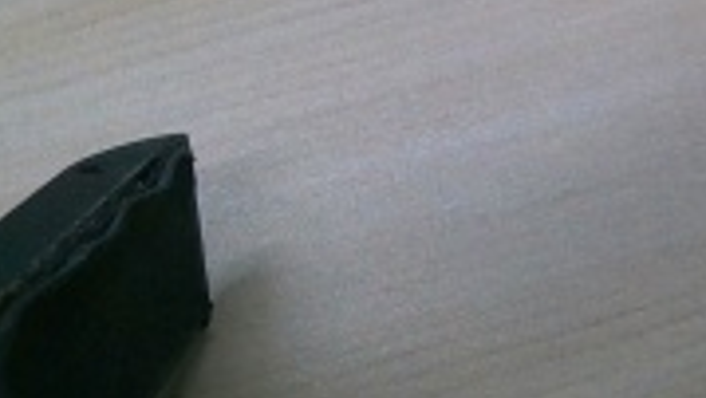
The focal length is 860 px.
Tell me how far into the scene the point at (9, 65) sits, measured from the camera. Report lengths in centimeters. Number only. 12.6
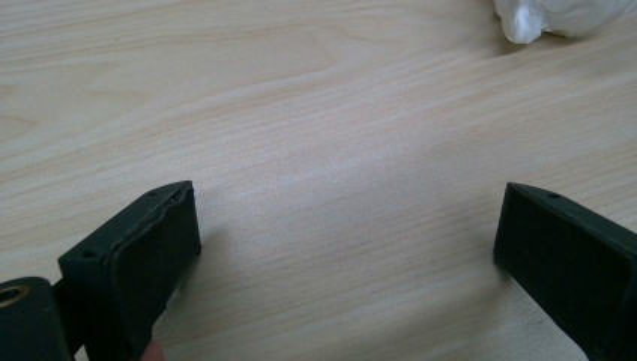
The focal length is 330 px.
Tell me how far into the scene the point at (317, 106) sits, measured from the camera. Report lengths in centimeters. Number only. 12.5
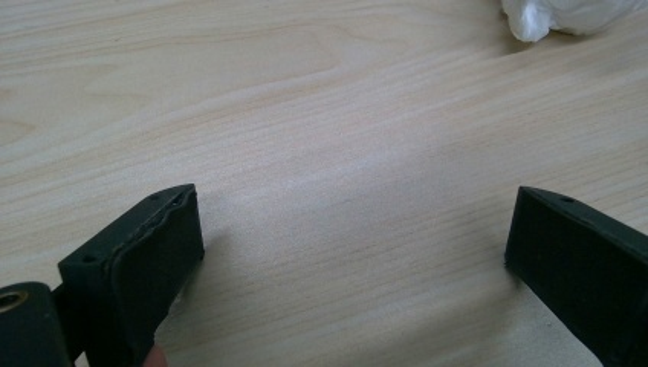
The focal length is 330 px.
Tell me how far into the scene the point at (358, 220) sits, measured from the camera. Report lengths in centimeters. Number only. 10.4
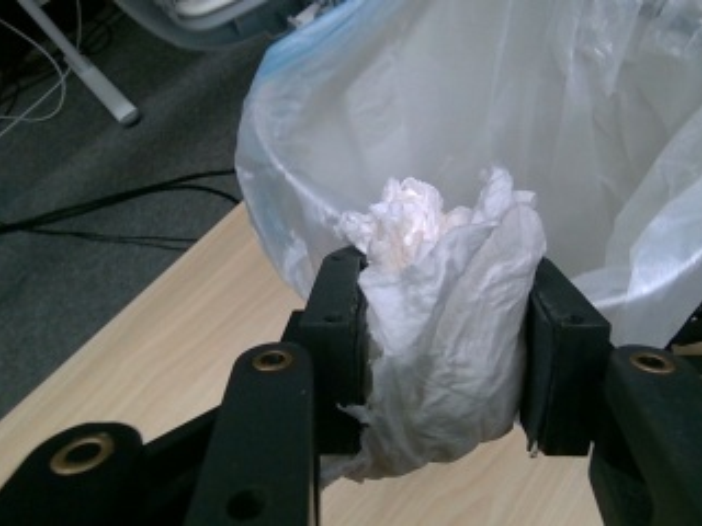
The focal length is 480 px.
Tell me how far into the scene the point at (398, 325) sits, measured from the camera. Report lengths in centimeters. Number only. 8.2
